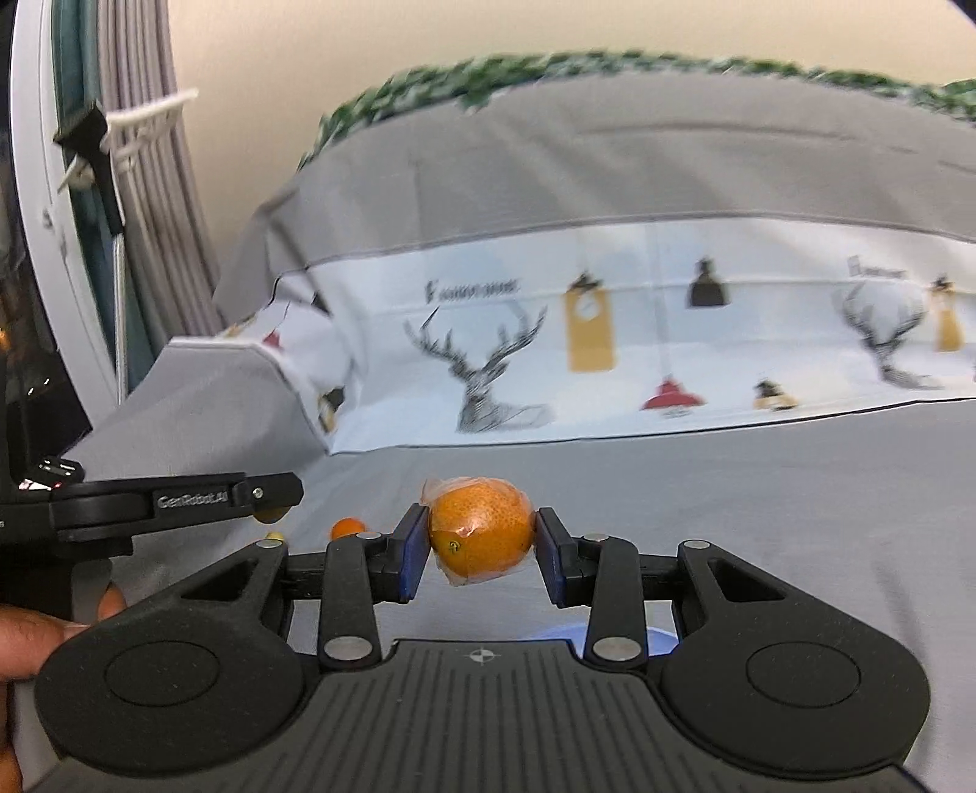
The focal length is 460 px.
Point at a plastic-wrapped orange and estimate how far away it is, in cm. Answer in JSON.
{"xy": [482, 529], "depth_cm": 12.3}
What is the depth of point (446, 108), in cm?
57.4
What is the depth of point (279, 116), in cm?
74.1
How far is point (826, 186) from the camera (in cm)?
45.2
